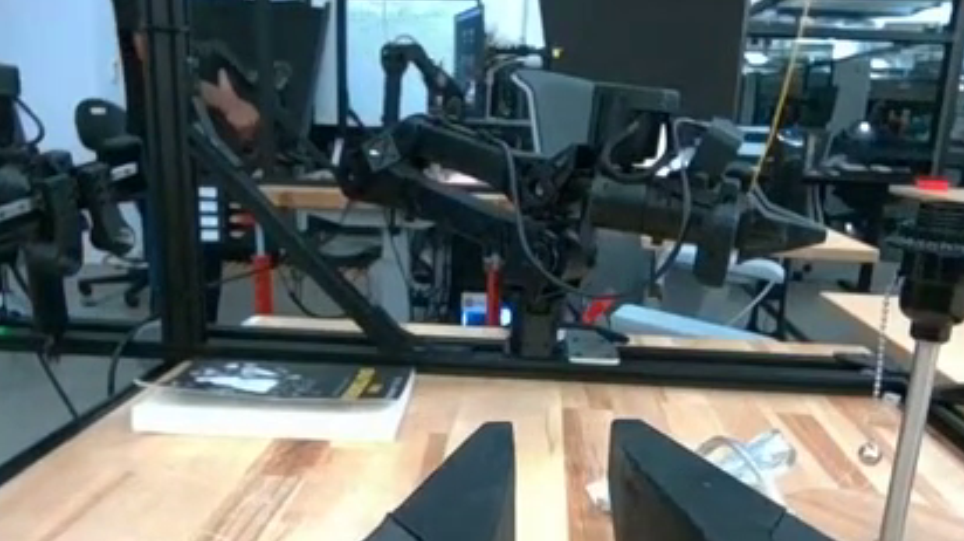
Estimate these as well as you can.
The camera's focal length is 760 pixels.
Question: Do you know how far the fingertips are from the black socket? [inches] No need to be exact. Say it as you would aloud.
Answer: Thirteen inches

